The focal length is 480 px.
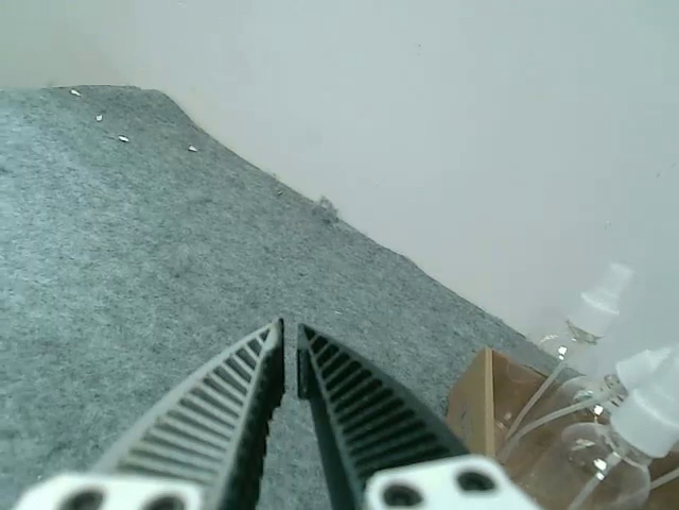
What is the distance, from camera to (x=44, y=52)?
0.658 meters

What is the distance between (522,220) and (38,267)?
1.289ft

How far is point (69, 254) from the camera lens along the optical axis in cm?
31.2

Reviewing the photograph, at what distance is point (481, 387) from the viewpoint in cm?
28.5

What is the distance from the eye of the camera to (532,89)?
412 millimetres

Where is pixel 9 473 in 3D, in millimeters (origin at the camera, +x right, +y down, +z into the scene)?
(-139, 91, 202)

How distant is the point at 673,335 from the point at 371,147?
0.328 meters

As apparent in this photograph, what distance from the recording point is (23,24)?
0.658 meters

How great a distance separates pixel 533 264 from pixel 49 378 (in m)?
0.403

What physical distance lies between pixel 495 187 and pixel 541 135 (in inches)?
2.33

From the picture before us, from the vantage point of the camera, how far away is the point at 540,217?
44.4cm

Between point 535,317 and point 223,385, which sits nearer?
point 223,385

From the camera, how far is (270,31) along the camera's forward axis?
1.654 feet

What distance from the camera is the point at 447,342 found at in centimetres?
41.0

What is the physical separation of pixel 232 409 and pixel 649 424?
7.05 inches

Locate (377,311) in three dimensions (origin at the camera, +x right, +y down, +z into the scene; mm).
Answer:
(34, 46, 404)

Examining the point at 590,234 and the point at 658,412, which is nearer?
the point at 658,412

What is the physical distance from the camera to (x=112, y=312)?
0.288m

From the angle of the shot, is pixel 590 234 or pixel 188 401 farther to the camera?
pixel 590 234

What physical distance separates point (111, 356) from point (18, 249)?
0.330 feet

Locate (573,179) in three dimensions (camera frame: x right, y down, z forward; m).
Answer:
(0.207, -0.068, 0.421)

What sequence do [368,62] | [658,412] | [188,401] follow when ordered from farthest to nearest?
[368,62]
[658,412]
[188,401]

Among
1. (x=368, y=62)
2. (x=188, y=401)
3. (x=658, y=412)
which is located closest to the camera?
(x=188, y=401)
